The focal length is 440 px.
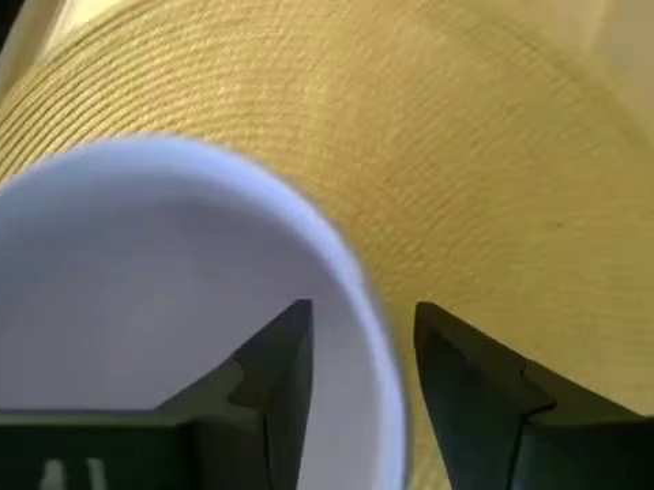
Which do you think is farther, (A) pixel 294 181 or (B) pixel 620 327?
(A) pixel 294 181

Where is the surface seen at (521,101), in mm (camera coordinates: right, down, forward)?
(78, -58, 176)

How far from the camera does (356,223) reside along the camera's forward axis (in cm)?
18.1

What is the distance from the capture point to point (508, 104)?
0.177 meters

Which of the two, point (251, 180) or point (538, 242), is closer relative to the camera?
point (251, 180)

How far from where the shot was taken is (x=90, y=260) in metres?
0.158

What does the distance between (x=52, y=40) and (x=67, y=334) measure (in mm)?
163

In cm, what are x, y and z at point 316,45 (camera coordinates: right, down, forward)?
(-0.5, -8.9, 19.8)

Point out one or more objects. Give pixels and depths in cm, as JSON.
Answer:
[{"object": "pale lavender bowl", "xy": [97, 300], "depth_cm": 16.4}, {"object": "round woven mat", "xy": [519, 177], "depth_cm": 17.1}]

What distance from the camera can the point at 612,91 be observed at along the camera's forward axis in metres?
0.169

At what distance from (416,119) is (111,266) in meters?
0.132

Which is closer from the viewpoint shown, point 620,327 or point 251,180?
point 251,180

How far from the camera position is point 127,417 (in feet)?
0.113

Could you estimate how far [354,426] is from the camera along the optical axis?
6.33 inches

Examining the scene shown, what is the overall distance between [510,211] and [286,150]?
0.313ft

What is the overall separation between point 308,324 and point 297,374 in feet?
0.047

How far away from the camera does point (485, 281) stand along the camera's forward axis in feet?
0.550

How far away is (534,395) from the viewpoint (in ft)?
0.206
